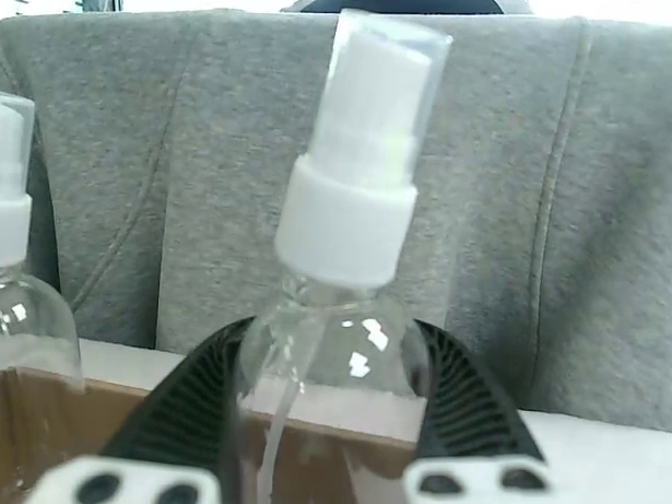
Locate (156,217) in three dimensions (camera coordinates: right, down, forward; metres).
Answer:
(-0.107, -0.021, 0.296)

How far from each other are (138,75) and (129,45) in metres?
0.017

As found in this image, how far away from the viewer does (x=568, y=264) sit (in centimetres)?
26.0

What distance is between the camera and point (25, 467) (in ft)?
0.578

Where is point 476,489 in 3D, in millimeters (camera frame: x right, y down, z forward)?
(20, 34, 71)

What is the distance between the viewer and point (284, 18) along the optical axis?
0.237 m

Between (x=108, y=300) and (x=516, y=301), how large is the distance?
9.85 inches

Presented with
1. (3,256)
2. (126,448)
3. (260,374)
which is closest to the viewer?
(126,448)

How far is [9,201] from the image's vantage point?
126 mm

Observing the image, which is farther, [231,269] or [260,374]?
[231,269]

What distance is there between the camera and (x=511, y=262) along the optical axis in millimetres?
267

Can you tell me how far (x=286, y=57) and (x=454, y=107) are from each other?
0.083 meters

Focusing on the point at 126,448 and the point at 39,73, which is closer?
the point at 126,448

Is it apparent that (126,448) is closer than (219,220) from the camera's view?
Yes

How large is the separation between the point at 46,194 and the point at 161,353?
13.7 centimetres

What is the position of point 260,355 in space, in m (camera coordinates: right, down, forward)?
(-0.016, 0.022, 0.104)

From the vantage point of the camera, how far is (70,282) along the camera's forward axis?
32.2 cm

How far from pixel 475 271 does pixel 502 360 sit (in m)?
0.063

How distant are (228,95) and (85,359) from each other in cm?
17.6

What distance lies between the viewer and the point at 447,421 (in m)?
0.089

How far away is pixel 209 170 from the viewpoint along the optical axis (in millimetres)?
255

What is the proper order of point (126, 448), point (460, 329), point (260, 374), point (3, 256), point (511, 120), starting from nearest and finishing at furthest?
1. point (126, 448)
2. point (260, 374)
3. point (3, 256)
4. point (511, 120)
5. point (460, 329)

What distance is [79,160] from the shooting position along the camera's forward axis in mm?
298
